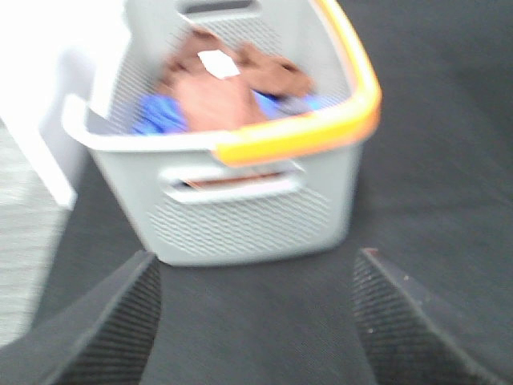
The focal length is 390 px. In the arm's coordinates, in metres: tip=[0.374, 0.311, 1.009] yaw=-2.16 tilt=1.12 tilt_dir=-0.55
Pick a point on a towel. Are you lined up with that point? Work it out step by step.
Towel: pixel (216, 92)
Spot straight below the gripper: below the image
Error right in the image: about -0.056 m
Error up in the image: about 0.349 m
Image right, in the arm's axes = (cos(yaw), sin(yaw)) = (cos(-2.16), sin(-2.16)) = (-0.556, -0.831)
Image up, in the arm's axes = (-sin(yaw), cos(yaw)) = (0.831, -0.556)
Move = error right * image right + error up * image up = -0.056 * (-0.556, -0.831) + 0.349 * (0.831, -0.556) = (0.321, -0.148) m
Target = tip + move = (0.374, 0.311) + (0.321, -0.148) = (0.695, 0.163) m
Length of the move = sqrt(0.321^2 + (-0.148)^2) = 0.353 m
Lined up (within 0.02 m)? 0.353 >= 0.02, so no
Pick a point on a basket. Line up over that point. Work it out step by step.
Basket: pixel (241, 217)
Spot straight below the gripper: below the image
Error right in the image: about -0.023 m
Error up in the image: about 0.169 m
Image right, in the arm's axes = (cos(yaw), sin(yaw)) = (cos(-2.16), sin(-2.16)) = (-0.556, -0.831)
Image up, in the arm's axes = (-sin(yaw), cos(yaw)) = (0.831, -0.556)
Move = error right * image right + error up * image up = -0.023 * (-0.556, -0.831) + 0.169 * (0.831, -0.556) = (0.153, -0.075) m
Target = tip + move = (0.374, 0.311) + (0.153, -0.075) = (0.527, 0.236) m
Length of the move = sqrt(0.153^2 + (-0.075)^2) = 0.170 m
Already lined up (within 0.02 m)? 0.170 >= 0.02, so no
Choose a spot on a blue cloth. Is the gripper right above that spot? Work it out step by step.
Blue cloth: pixel (160, 112)
Spot straight below the gripper: below the image
Error right in the image: about -0.134 m
Error up in the image: about 0.355 m
Image right, in the arm's axes = (cos(yaw), sin(yaw)) = (cos(-2.16), sin(-2.16)) = (-0.556, -0.831)
Image up, in the arm's axes = (-sin(yaw), cos(yaw)) = (0.831, -0.556)
Move = error right * image right + error up * image up = -0.134 * (-0.556, -0.831) + 0.355 * (0.831, -0.556) = (0.370, -0.086) m
Target = tip + move = (0.374, 0.311) + (0.370, -0.086) = (0.744, 0.225) m
Length of the move = sqrt(0.370^2 + (-0.086)^2) = 0.380 m
Lined up (within 0.02 m)? 0.380 >= 0.02, so no
